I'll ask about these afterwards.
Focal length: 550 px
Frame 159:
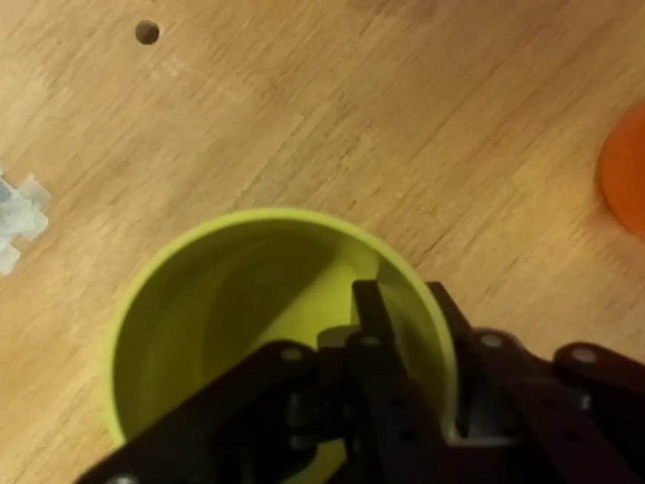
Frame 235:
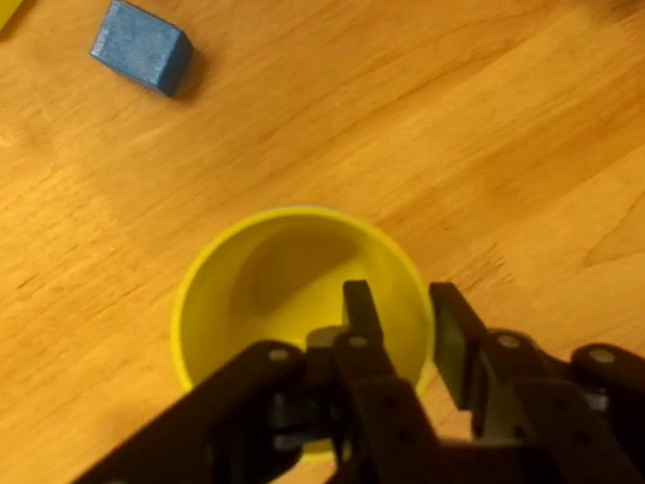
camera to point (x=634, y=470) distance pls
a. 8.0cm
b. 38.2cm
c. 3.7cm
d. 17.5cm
a. 8.0cm
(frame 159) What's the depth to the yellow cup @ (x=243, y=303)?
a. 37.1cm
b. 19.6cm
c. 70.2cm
b. 19.6cm
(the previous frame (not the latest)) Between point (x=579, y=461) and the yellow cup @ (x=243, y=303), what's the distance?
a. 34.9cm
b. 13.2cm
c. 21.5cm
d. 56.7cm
b. 13.2cm
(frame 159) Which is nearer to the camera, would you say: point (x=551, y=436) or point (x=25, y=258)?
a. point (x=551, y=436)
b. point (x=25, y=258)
a. point (x=551, y=436)
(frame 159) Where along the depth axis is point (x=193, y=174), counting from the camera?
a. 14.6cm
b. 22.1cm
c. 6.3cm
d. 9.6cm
b. 22.1cm
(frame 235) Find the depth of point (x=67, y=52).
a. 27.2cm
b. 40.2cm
a. 27.2cm
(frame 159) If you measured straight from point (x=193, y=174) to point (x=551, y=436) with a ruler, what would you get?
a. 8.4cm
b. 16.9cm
b. 16.9cm
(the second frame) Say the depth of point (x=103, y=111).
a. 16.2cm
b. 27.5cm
b. 27.5cm
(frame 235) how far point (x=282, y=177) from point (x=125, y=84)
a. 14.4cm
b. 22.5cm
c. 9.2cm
c. 9.2cm
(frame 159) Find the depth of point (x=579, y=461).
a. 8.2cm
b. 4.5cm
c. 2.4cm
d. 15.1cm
a. 8.2cm
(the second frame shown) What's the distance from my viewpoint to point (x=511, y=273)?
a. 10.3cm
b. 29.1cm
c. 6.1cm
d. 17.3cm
b. 29.1cm
